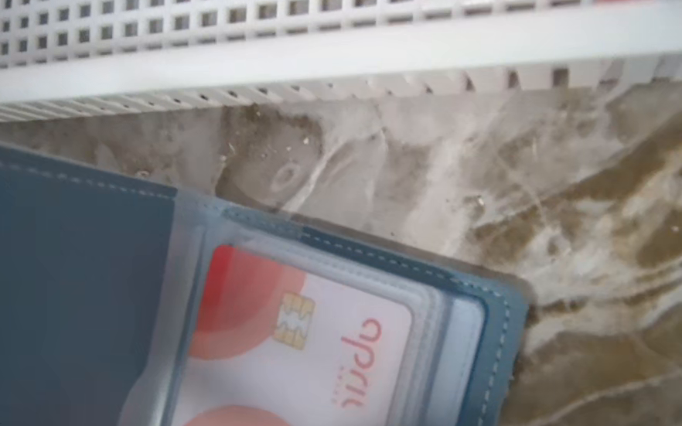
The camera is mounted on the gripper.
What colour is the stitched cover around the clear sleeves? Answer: The stitched cover is blue.
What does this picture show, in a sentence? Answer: It shows an open card holder with a chip card inside, resting on a marble-patterned surface beside a white slotted plastic basket.
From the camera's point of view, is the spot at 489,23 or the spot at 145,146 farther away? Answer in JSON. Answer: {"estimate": "spot at 145,146"}
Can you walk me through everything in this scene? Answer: A blue stitched card holder lies open on a brown, grey and white marbled surface, with a red-and-white chip card in a clear sleeve. Along the top of the view is a white plastic item with rows of square holes, like a basket.
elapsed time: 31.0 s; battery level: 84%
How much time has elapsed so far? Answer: The elapsed time is 31.0 s.
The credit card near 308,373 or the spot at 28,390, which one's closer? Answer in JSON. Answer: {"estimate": "spot at 28,390"}
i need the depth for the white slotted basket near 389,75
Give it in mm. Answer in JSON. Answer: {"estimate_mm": 88}
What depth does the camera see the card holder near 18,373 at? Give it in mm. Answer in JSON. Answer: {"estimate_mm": 96}
